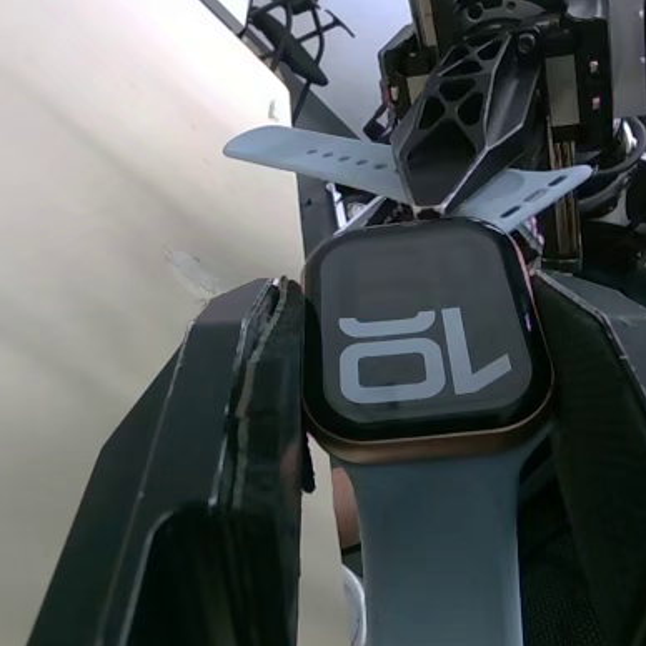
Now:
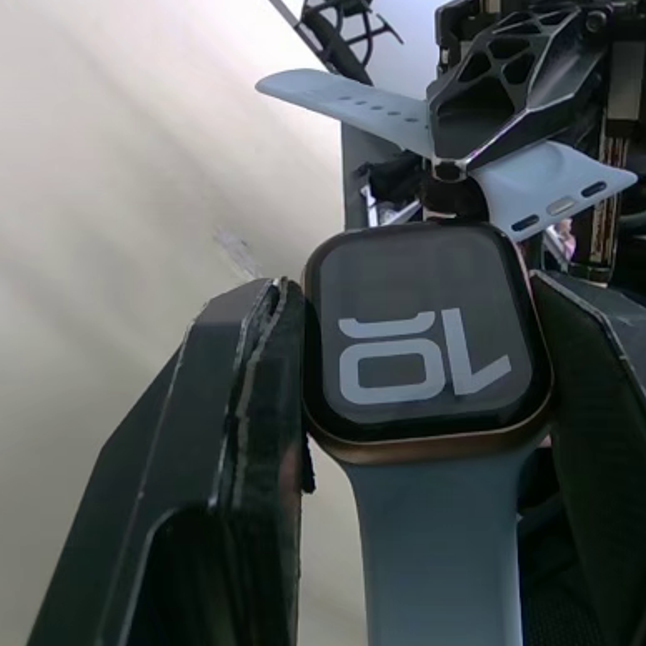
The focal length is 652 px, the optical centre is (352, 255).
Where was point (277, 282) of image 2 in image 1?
on the gripper
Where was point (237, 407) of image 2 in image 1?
on the gripper
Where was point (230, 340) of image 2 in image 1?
on the gripper
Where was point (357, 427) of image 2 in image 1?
on the gripper
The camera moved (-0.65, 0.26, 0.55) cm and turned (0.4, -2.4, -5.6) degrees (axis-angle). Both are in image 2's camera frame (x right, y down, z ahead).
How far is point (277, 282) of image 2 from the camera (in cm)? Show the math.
Same point in image 1: it moves with the camera, so can't triangulate
Depth by eye ≈ 9.4 cm
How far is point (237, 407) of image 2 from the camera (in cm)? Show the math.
Same point in image 1: it moves with the camera, so can't triangulate
Depth by eye ≈ 6.6 cm
